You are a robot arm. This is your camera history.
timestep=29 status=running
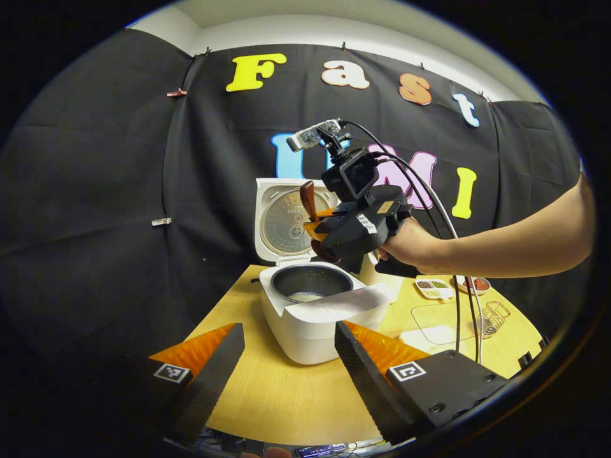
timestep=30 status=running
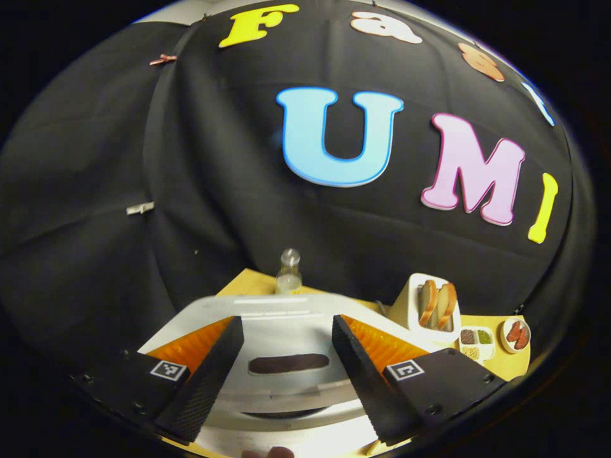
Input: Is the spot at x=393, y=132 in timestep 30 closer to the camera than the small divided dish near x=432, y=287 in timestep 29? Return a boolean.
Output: True
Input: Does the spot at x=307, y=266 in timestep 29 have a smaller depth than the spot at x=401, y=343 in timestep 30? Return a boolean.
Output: False
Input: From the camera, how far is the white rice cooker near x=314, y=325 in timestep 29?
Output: 307 mm.
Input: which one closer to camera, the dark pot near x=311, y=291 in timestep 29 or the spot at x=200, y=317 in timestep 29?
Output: The dark pot near x=311, y=291 in timestep 29.
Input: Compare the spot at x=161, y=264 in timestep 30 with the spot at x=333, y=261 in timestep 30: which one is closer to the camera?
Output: The spot at x=333, y=261 in timestep 30.
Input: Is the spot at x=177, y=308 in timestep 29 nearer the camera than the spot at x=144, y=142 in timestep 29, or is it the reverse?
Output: The spot at x=144, y=142 in timestep 29.
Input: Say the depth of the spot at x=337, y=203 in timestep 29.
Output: 547 mm.
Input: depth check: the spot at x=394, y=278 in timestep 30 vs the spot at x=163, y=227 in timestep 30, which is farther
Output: The spot at x=163, y=227 in timestep 30.
